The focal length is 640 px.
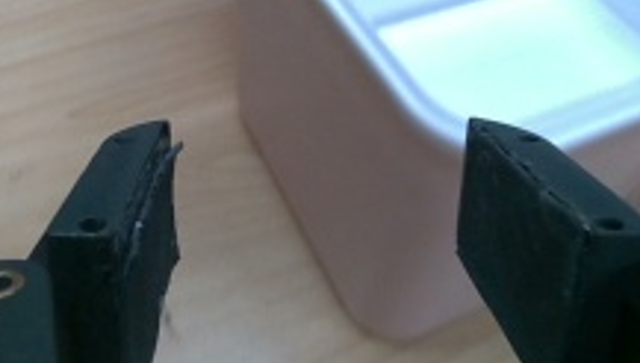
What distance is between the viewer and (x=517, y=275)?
87mm

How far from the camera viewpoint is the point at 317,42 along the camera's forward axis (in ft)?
0.640

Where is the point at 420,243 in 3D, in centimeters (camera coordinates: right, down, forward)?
(3.0, 1.9, 20.2)

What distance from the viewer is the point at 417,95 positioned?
0.527 feet

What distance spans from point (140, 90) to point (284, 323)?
0.141 meters

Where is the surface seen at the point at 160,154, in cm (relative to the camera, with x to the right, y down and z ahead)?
(-2.3, -0.4, 9.1)

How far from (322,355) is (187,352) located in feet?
0.171

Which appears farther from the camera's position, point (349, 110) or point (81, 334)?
point (349, 110)

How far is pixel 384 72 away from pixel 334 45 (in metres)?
0.025

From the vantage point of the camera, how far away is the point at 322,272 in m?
0.274

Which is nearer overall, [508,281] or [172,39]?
[508,281]

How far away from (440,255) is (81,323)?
0.496 feet

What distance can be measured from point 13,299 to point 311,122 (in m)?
0.172

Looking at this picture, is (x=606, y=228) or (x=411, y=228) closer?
(x=606, y=228)

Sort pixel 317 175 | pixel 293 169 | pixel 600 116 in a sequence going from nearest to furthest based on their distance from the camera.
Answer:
pixel 600 116 < pixel 317 175 < pixel 293 169

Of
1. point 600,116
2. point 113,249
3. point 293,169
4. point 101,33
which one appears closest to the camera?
point 113,249

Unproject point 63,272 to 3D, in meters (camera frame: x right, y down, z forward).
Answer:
(-0.029, 0.010, 0.070)

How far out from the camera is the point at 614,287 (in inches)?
2.96

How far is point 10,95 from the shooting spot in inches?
12.00

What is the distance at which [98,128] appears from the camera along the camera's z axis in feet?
0.988

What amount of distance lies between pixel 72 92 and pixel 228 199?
0.334 ft

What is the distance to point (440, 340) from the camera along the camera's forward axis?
264mm

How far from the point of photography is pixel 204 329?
0.830 feet
